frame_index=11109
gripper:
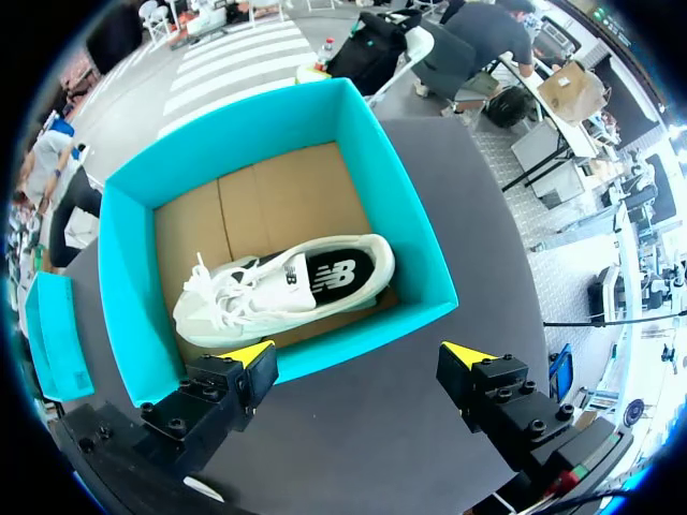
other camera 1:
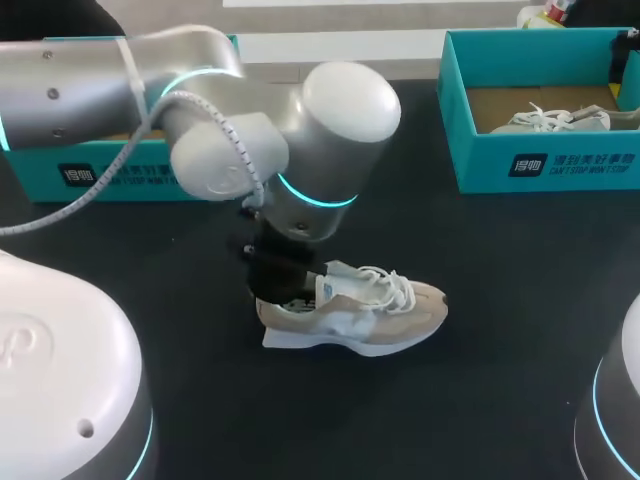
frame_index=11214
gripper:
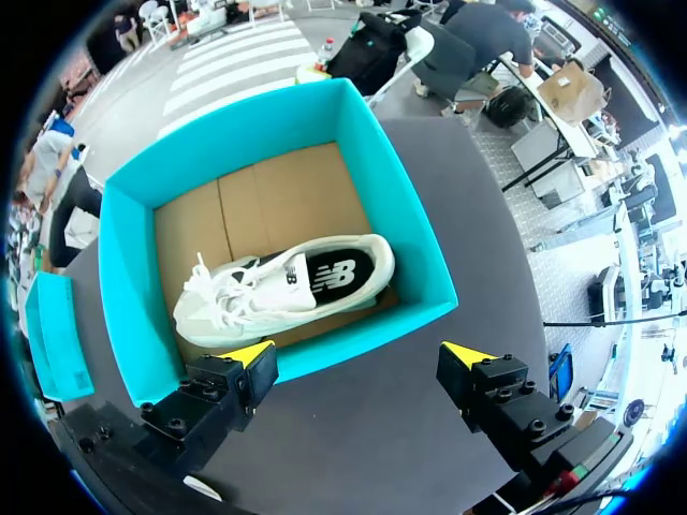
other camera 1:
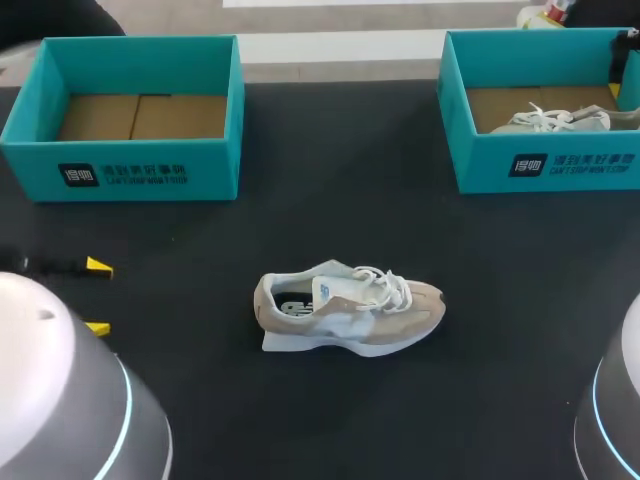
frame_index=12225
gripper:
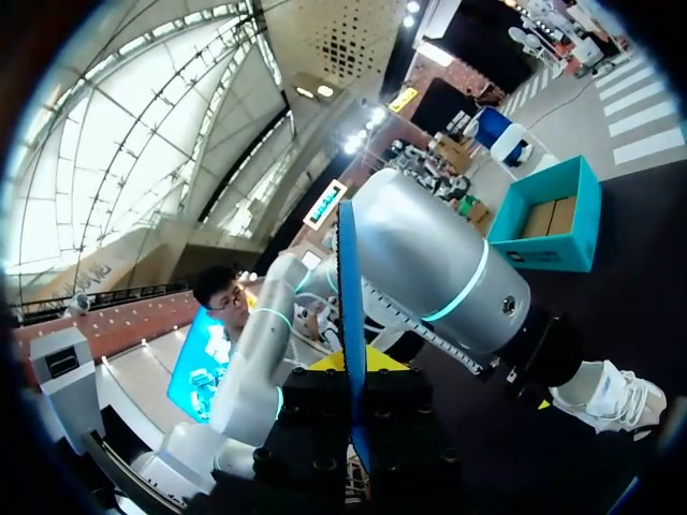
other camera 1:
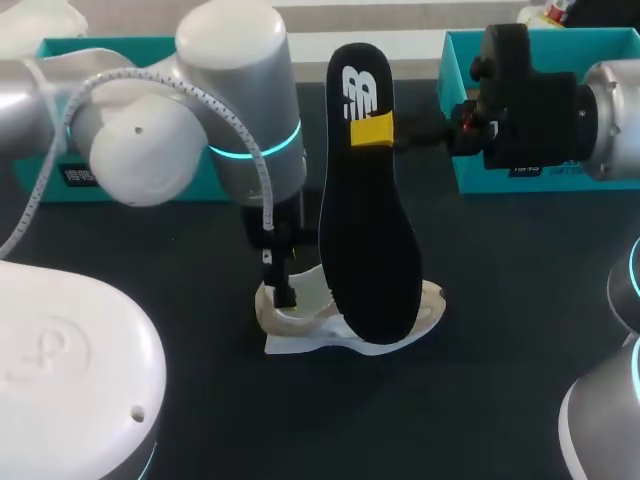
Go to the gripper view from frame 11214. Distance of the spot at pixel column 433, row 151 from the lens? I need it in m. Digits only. 0.39
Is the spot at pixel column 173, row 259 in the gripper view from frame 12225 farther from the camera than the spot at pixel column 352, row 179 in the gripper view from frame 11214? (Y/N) Y
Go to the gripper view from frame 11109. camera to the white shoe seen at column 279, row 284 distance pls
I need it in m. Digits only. 0.20
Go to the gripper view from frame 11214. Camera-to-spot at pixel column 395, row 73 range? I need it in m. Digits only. 0.76
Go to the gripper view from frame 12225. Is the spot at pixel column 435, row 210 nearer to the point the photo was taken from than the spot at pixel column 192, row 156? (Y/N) Y
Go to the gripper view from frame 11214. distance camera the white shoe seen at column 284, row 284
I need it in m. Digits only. 0.20
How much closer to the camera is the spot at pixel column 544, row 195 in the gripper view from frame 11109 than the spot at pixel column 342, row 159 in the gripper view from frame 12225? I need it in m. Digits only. 4.93
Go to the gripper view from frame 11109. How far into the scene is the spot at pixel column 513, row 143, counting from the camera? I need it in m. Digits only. 1.53
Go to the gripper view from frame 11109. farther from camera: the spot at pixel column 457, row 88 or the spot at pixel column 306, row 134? spot at pixel column 457, row 88
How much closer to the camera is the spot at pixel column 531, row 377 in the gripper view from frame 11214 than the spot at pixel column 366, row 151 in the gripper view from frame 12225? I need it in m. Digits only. 5.69
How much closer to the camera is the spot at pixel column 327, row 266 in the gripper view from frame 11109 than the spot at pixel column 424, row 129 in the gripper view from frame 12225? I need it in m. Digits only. 4.99
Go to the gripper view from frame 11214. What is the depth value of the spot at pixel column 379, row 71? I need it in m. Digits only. 0.71
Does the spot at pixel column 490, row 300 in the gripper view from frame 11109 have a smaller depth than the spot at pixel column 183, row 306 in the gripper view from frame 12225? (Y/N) Y
